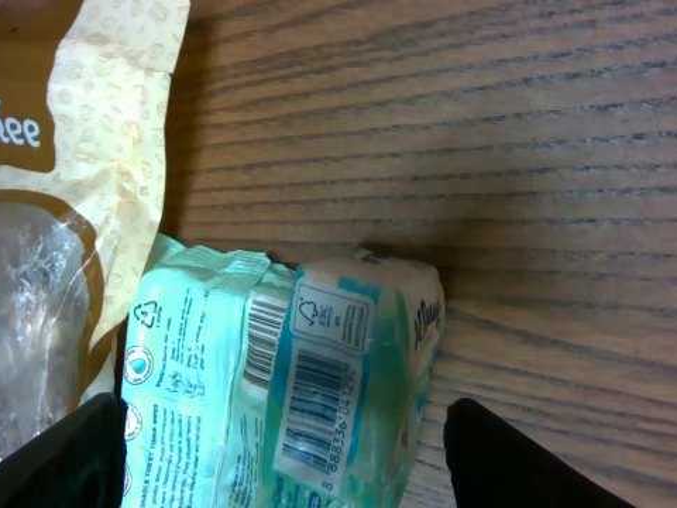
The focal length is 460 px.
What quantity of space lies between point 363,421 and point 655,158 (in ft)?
0.325

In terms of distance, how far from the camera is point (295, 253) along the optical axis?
0.500 ft

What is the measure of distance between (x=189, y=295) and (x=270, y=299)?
0.029 m

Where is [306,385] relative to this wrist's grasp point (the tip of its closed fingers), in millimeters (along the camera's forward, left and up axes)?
(6, -2, 5)

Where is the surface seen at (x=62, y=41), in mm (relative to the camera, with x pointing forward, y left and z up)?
(142, 91, 70)

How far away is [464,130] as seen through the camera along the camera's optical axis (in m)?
0.135

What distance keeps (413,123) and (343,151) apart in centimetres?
2.3

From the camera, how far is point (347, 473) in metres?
0.098

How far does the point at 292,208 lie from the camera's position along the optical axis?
0.498 ft

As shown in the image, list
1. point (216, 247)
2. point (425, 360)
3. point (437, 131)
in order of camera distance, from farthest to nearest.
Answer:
point (216, 247), point (437, 131), point (425, 360)

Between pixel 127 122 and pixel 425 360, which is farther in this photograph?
pixel 127 122

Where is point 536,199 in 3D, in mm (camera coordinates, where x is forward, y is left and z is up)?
(131, -54, 15)

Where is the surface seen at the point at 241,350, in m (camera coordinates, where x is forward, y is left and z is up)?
(0.136, 0.029, -0.029)

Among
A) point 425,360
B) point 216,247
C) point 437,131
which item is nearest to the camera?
point 425,360

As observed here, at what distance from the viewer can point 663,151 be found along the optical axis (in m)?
0.122

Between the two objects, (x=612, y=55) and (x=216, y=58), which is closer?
(x=612, y=55)

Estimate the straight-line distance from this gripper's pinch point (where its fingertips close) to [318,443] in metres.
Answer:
0.010

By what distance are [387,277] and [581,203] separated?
65mm

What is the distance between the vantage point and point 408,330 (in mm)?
97

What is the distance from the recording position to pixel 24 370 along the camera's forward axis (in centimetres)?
14.8

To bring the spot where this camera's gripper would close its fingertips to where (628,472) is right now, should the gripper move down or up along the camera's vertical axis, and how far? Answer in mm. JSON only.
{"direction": "down", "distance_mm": 24}

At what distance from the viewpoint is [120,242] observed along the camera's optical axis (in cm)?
14.5

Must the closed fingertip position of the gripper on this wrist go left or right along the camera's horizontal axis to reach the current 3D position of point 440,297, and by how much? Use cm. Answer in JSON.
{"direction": "right", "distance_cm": 3.6}

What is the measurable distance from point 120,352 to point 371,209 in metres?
0.102

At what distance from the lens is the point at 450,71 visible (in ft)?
0.443

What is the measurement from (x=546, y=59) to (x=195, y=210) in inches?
4.69
